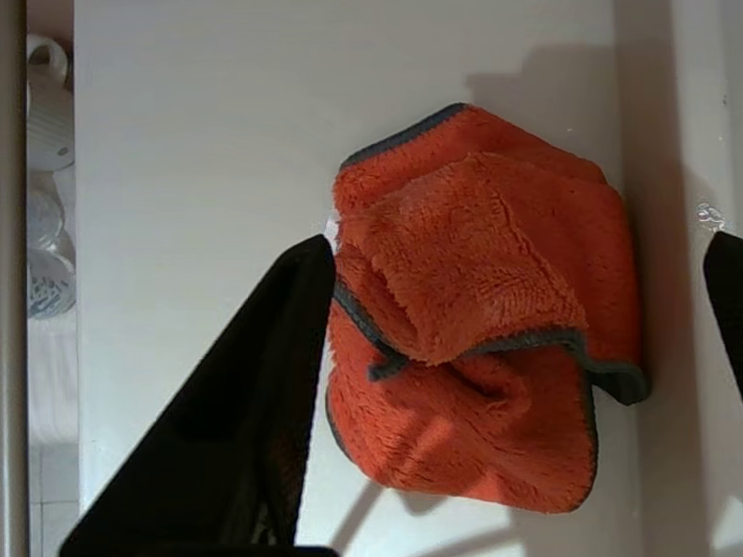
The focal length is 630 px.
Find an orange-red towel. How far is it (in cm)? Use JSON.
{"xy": [486, 304], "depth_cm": 16.7}
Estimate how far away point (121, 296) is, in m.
0.238
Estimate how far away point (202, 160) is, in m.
0.243
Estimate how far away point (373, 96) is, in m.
0.247
